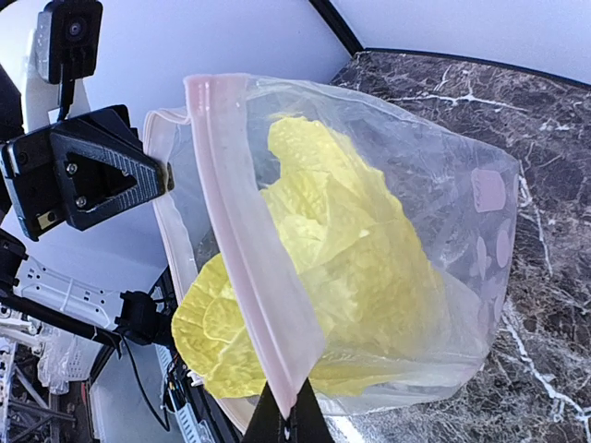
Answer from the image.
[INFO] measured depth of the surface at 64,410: 256cm
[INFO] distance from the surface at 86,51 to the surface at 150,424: 66cm
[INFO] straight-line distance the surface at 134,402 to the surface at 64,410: 344cm
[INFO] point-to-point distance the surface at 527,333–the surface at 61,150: 41cm
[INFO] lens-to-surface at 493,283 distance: 29cm
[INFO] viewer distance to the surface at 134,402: 58cm
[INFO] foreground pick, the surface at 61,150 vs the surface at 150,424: The surface at 61,150
